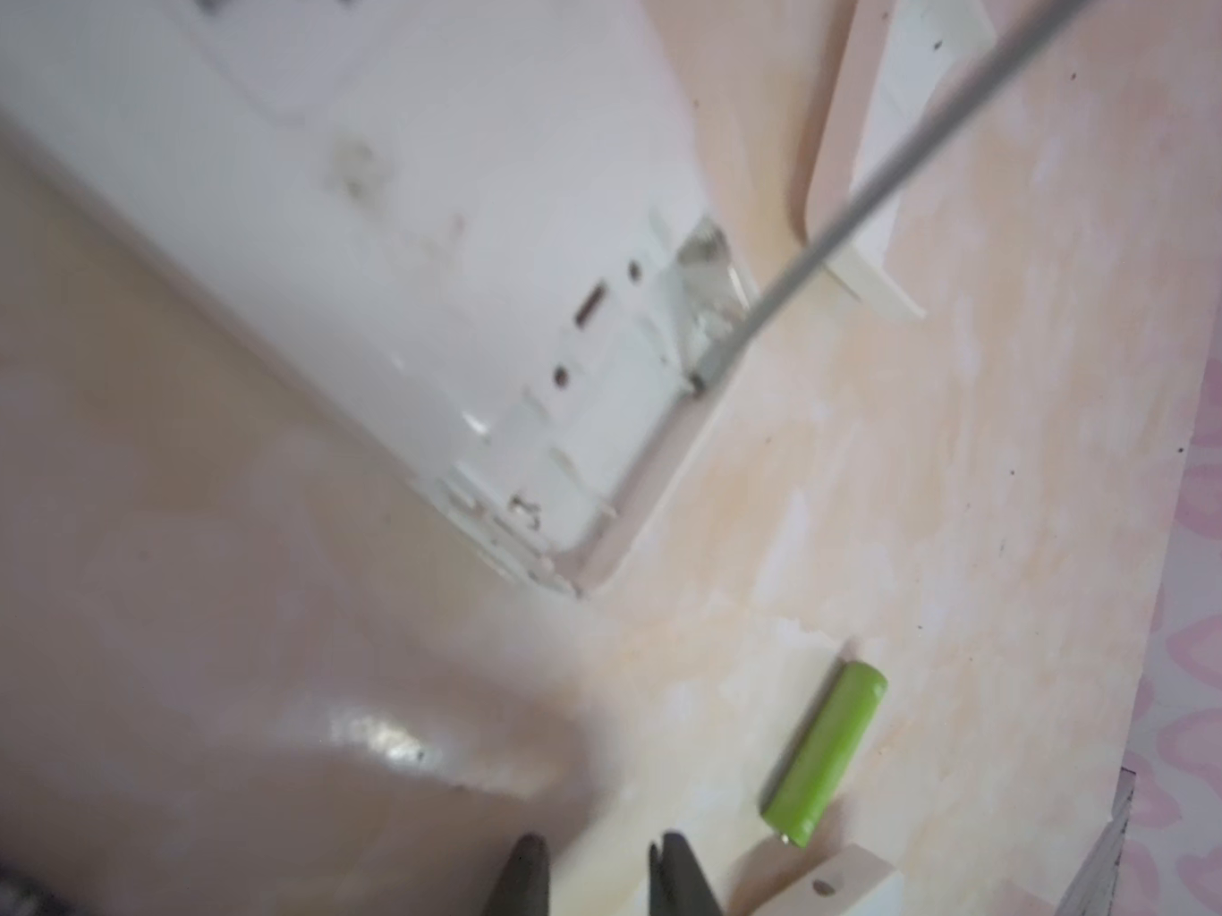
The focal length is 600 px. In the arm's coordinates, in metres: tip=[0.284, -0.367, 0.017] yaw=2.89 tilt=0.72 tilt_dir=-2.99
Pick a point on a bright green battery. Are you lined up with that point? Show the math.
Bright green battery: at (801, 800)
Going straight down, the gripper lands at: (559, 842)
Error right in the picture ≈ 0.064 m
Error up in the picture ≈ -0.018 m (measured parallel to the ground, though from here the point appears above the landing spot)
Picture right, in the arm's axes = (cos(yaw), sin(yaw)) = (cos(2.89), sin(2.89)) = (-0.969, 0.249)
Picture up, in the arm's axes = (-sin(yaw), cos(yaw)) = (-0.249, -0.969)
Move = error right × picture right + error up × picture up = 0.064 × (-0.969, 0.249) + (-0.018) × (-0.249, -0.969) = (-0.058, 0.033) m
New position = tip + move = (0.284, -0.367) + (-0.058, 0.033) = (0.226, -0.334) m
Length of the move = √((-0.058)² + 0.033²) = 0.067 m
Lined up (within 0.02 m)? 0.067 ≥ 0.02, so no
